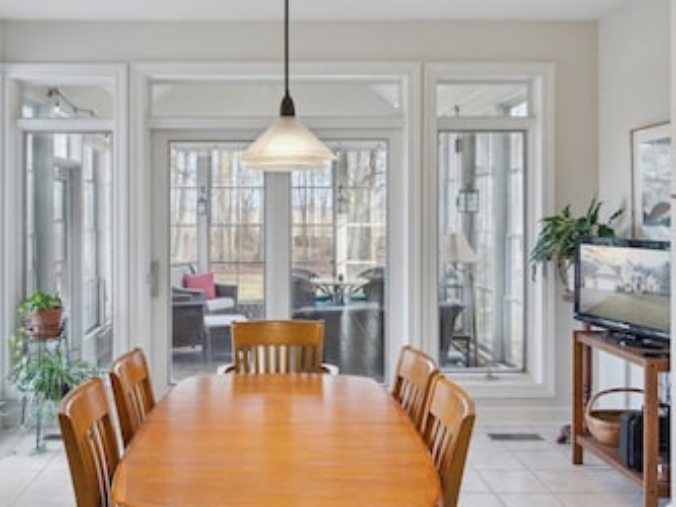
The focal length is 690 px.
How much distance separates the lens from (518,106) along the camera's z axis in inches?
190

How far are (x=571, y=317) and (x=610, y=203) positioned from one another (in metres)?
0.79

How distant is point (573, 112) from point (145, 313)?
308cm

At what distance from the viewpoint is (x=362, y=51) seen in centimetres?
447

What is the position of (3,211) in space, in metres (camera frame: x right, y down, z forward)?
(-2.15, -0.27, 4.23)

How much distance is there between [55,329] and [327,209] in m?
1.92

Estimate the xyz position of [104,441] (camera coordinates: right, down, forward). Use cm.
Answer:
(-73, 59, 212)

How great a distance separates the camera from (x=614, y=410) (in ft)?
13.3

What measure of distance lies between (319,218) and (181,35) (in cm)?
151

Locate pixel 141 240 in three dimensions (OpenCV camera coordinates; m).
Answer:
(-1.28, -0.09, 4.37)

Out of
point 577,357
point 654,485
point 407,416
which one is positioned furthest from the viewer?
point 577,357

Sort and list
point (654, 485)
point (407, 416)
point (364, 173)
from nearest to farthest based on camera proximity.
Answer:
point (407, 416) < point (654, 485) < point (364, 173)

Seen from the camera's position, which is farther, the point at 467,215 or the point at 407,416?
the point at 467,215

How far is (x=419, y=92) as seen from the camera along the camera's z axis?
4512 millimetres

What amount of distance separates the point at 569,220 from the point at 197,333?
2509 millimetres

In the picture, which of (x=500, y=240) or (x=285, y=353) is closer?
(x=285, y=353)

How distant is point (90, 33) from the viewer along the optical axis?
4.31m

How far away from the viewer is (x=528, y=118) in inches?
185

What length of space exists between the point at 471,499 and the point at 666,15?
2.74 metres

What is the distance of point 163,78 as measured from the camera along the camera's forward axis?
14.4 ft

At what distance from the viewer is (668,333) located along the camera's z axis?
3368mm

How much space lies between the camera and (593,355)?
454 cm

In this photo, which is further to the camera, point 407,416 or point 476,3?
point 476,3
